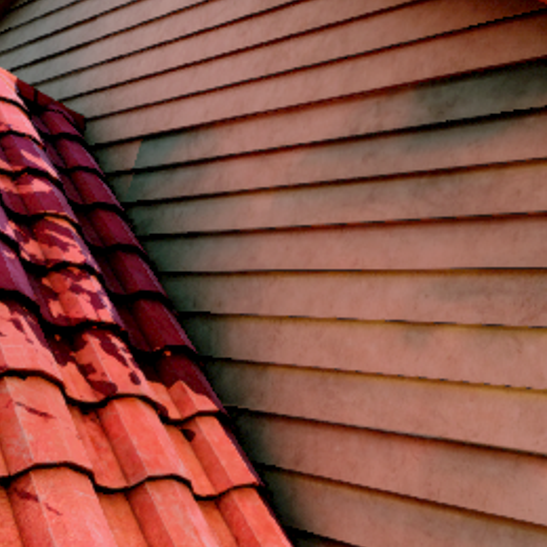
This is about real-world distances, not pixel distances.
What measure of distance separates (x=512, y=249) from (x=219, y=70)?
244 centimetres

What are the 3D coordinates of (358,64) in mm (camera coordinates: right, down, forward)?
(474, -1146, 3731)

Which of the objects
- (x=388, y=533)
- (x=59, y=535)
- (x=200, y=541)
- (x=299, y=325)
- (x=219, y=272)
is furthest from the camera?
(x=219, y=272)

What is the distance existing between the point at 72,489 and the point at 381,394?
142cm

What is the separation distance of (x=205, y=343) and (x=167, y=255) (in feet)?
2.37

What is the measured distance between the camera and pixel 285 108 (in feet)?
13.1

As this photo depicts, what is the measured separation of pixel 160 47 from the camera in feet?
16.3

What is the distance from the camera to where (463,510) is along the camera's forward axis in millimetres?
2644

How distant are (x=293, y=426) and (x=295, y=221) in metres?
1.09

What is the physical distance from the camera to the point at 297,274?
3542 millimetres

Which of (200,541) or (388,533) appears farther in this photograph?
(388,533)

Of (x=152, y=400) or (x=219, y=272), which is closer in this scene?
(x=152, y=400)

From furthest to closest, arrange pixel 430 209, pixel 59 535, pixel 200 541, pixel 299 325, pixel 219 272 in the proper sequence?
pixel 219 272, pixel 299 325, pixel 430 209, pixel 200 541, pixel 59 535

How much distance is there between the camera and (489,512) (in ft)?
8.42

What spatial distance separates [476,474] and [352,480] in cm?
57

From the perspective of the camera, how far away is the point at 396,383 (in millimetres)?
2995

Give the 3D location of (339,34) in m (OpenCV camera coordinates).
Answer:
(0.39, -1.36, 3.89)

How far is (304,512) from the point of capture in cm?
306

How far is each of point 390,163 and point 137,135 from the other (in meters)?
2.12

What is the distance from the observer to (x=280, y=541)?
2815 millimetres

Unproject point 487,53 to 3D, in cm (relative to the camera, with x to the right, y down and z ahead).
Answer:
(103, -105, 323)

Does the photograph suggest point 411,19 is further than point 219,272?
No

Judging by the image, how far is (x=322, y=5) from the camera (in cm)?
405
